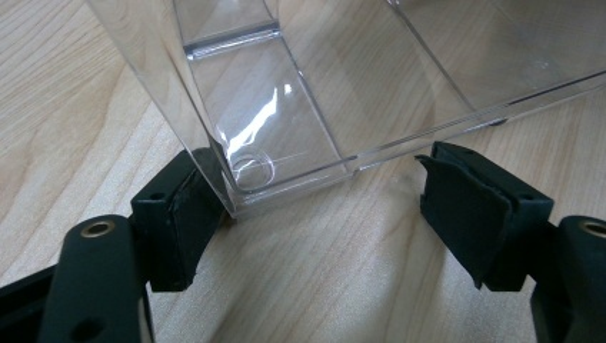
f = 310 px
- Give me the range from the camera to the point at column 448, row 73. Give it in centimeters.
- about 13.1 cm
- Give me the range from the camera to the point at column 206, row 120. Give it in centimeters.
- about 10.9 cm
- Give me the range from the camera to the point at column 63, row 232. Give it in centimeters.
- about 10.1 cm
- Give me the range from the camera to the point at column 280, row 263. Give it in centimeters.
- about 9.7 cm
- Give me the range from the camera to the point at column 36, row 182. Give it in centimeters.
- about 10.8 cm
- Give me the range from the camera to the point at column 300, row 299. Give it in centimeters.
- about 9.3 cm
